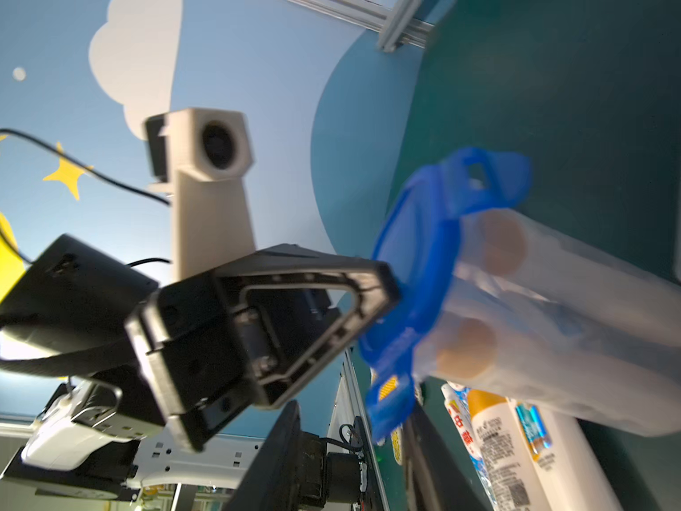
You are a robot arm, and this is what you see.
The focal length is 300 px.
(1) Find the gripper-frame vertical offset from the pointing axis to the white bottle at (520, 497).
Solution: Down 12.2 cm.
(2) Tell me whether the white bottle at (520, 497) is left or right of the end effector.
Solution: Right.
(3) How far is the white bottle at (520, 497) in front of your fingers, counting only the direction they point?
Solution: 4.0 cm.
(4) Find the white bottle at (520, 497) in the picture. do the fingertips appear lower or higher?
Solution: Higher.
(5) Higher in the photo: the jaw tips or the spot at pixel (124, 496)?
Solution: The jaw tips.
